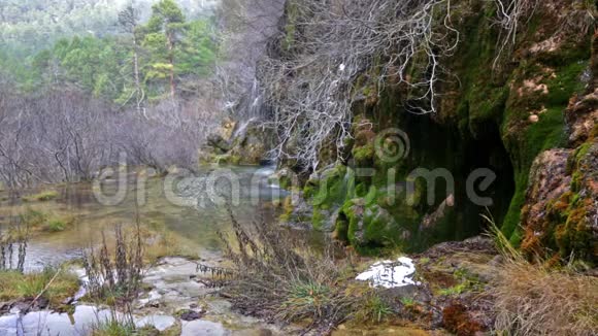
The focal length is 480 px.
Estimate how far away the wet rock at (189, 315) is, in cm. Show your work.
Endpoints: (178, 314), (202, 314)
Real size ≈ 24.2 cm
Size in the image = 202 - 178 = 24 px
Depth = focal length * real size / size in the image = 480 * 24.2 / 24 = 484.0 cm
